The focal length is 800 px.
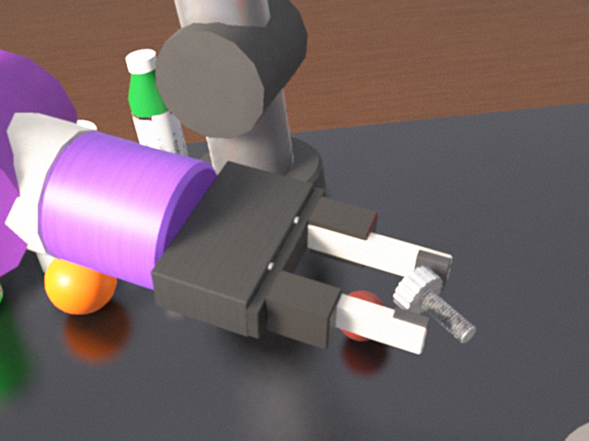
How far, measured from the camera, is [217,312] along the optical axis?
1.264ft

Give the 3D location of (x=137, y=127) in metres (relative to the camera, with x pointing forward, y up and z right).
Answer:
(0.858, 0.100, -0.168)

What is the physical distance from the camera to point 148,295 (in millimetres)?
734

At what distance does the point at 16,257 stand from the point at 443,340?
348 mm

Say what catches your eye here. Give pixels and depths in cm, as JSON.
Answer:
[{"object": "bolt", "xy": [426, 298], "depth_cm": 38.6}]

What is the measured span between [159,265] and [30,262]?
1.513ft

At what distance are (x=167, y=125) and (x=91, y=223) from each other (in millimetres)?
466

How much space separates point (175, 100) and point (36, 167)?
344 millimetres

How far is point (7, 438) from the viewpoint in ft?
2.009

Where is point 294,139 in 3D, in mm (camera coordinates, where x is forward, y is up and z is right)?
(866, 88, 0)

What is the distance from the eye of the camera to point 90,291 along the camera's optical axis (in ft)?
2.273

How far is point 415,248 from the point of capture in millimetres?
403

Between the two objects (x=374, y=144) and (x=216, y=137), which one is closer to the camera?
(x=216, y=137)

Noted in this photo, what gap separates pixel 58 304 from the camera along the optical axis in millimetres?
700

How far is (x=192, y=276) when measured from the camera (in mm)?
382

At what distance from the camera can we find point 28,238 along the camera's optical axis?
420 mm
